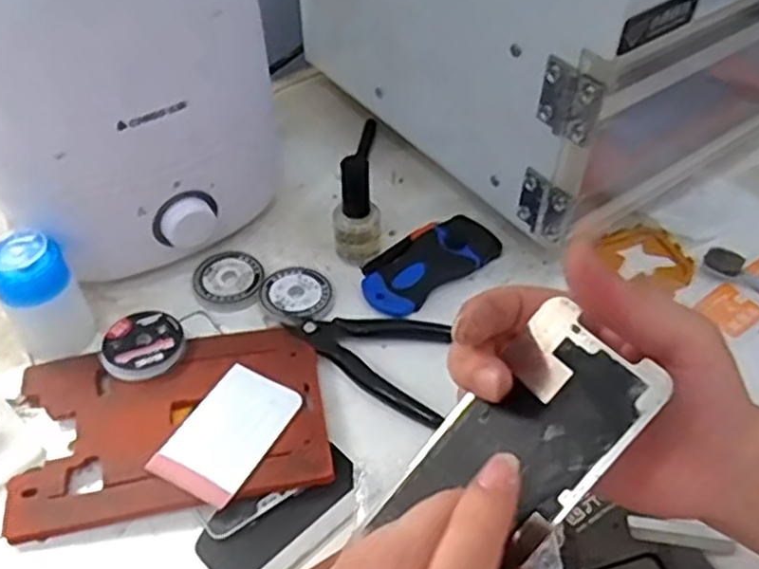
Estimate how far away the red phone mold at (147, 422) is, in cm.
41.1
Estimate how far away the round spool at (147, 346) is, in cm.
43.6
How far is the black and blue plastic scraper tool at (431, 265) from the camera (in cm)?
49.6
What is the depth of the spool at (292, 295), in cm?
47.4
